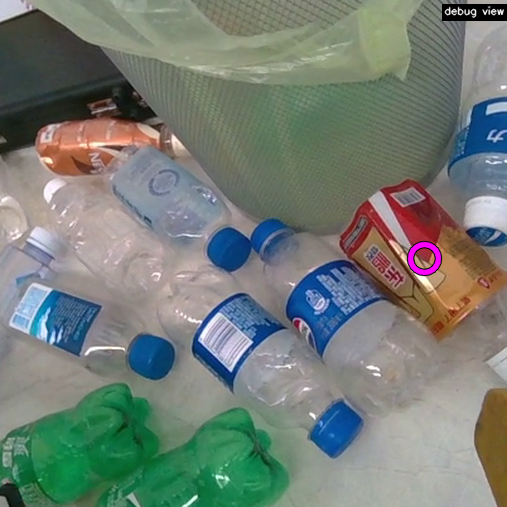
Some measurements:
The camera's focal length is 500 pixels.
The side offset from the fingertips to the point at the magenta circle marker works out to 116 millimeters right.
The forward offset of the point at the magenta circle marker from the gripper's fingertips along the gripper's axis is 186 millimeters.
